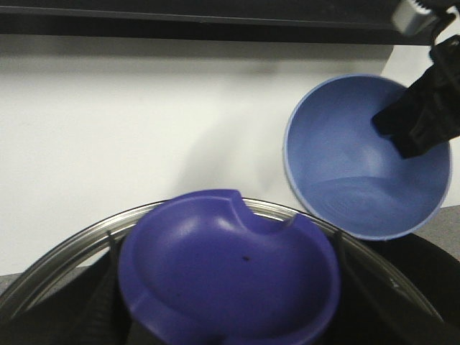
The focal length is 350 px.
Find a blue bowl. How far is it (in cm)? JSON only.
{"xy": [347, 172], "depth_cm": 33.5}
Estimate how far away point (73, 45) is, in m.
0.39
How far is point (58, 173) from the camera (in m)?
0.44
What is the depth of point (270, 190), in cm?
53.6
